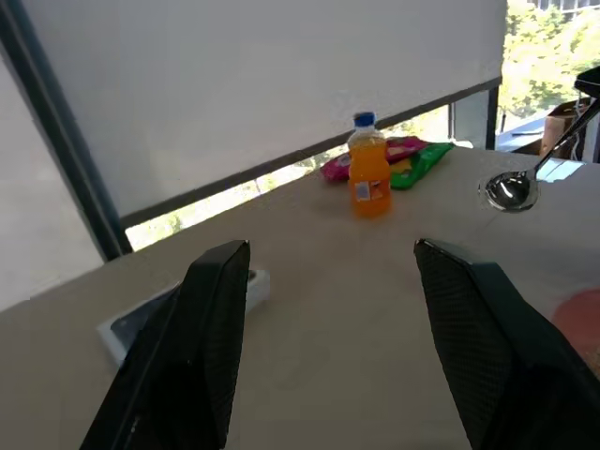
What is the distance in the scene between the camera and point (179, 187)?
0.82 metres

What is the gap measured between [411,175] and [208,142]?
0.45 metres

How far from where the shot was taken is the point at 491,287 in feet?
0.23

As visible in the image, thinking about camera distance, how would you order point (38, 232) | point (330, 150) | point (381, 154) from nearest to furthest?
point (381, 154) → point (38, 232) → point (330, 150)

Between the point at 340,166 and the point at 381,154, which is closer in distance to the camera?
the point at 381,154

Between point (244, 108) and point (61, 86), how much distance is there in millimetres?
360

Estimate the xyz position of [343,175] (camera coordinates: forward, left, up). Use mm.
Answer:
(745, -83, 104)

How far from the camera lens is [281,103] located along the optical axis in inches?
35.99

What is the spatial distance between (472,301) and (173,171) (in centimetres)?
80.3

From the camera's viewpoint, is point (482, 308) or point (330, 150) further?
point (330, 150)

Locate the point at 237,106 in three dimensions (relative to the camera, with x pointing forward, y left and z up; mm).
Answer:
(844, 147, 277)

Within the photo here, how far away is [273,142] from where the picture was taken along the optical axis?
3.058ft

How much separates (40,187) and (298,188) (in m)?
0.49

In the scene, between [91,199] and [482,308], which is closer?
[482,308]

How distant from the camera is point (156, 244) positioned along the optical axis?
2.098 ft

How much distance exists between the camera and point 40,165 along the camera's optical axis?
2.235ft

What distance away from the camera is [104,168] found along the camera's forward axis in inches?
28.26

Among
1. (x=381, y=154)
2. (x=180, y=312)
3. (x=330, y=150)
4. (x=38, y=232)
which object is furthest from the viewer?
(x=330, y=150)

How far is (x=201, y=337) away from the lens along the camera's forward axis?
2.44 inches

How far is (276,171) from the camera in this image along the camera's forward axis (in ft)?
3.18

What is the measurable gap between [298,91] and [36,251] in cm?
67.8

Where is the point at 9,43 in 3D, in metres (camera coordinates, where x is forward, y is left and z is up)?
(0.591, 0.473, 0.298)

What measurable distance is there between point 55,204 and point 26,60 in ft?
0.85
